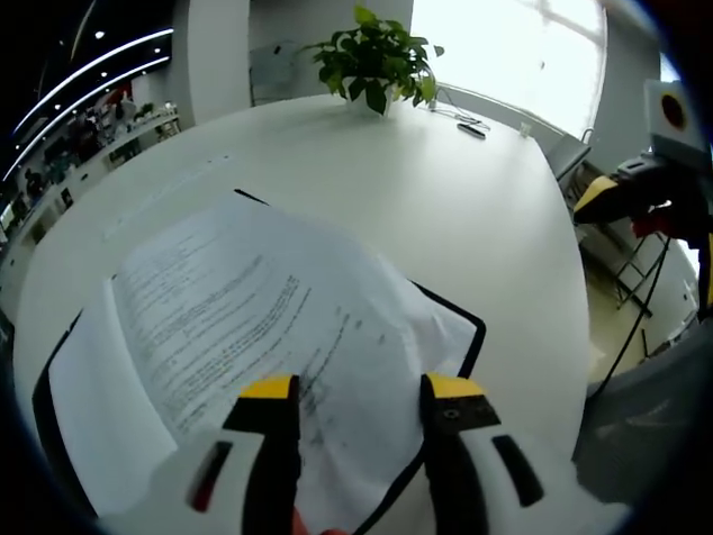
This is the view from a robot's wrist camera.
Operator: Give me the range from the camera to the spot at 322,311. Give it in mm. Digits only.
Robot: 150
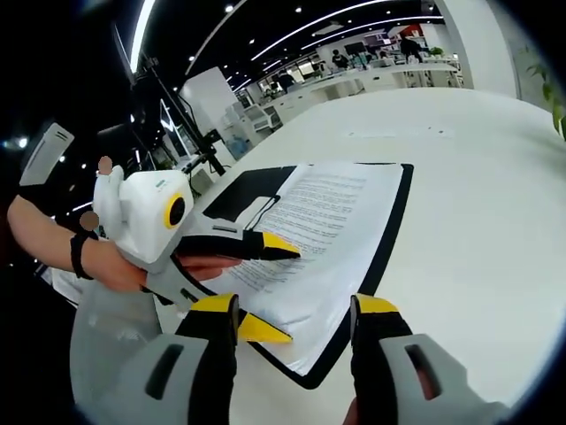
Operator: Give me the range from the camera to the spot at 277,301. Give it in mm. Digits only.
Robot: 178
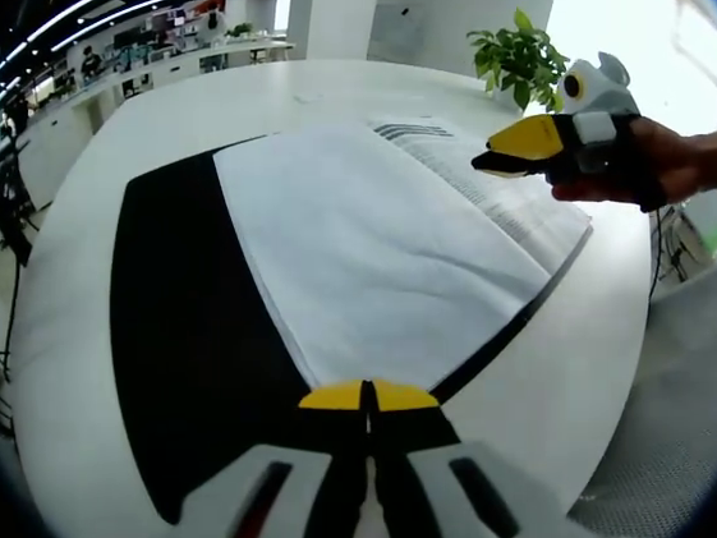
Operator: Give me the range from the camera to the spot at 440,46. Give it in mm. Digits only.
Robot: 2044
